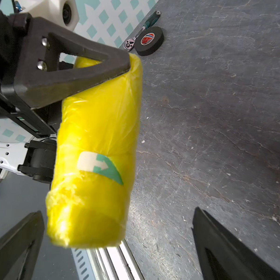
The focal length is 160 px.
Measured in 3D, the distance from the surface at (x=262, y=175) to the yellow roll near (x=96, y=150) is 11.1 in.
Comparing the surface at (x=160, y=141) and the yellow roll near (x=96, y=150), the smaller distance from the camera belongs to the yellow roll near (x=96, y=150).
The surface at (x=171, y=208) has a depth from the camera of 12.1 in.
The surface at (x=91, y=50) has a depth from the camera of 4.7 in.
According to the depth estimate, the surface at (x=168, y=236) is 11.5 in from the camera.
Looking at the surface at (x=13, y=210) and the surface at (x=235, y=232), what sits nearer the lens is the surface at (x=235, y=232).
